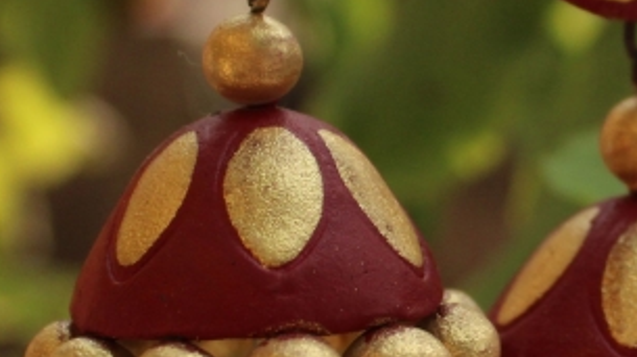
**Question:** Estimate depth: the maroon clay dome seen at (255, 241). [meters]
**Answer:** 0.153

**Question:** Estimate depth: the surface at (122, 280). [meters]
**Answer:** 0.154

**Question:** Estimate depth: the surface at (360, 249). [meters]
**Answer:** 0.154

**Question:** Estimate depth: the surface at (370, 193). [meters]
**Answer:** 0.158

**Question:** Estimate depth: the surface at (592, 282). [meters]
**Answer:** 0.163

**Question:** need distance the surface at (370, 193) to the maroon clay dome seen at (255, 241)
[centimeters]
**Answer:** 1.0

